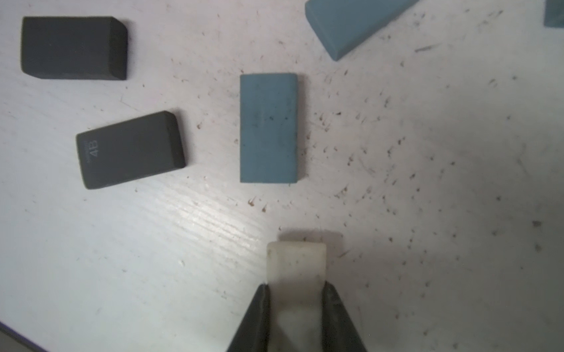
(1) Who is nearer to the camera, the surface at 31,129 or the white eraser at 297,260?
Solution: white eraser at 297,260
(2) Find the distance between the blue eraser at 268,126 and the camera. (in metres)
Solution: 0.095
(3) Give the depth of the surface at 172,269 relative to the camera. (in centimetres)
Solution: 11.4
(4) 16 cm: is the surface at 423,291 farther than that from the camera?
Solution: Nope.
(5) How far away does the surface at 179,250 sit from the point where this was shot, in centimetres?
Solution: 11.3
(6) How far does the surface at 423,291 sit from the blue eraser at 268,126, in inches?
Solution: 3.9
